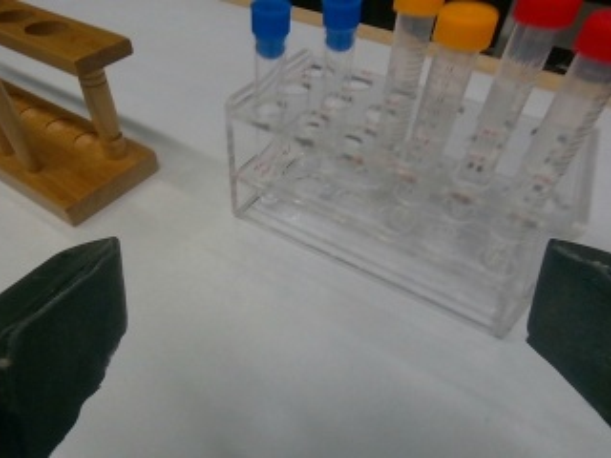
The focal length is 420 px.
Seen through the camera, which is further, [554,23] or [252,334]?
[252,334]

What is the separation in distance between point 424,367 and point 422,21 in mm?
151

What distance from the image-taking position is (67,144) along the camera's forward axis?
259 mm

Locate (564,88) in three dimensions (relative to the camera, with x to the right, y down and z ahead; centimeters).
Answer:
(9.3, -5.1, 15.3)

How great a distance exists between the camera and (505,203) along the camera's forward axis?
0.16 meters

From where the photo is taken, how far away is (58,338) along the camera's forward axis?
0.06 meters

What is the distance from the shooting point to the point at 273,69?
0.18 meters

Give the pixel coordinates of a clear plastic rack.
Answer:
(415, 208)

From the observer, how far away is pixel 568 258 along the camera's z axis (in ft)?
0.25

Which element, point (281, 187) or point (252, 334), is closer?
point (252, 334)

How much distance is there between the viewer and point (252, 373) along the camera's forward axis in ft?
0.58

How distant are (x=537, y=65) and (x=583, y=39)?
29 millimetres

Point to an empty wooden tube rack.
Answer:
(14,105)

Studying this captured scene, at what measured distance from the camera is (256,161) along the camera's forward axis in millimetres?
222

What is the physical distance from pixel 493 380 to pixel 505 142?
104 mm

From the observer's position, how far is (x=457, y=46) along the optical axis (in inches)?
6.12

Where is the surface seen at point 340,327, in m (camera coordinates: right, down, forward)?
(0.016, 0.046, 0.195)

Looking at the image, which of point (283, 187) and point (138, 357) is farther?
point (283, 187)

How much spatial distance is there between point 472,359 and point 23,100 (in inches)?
13.35
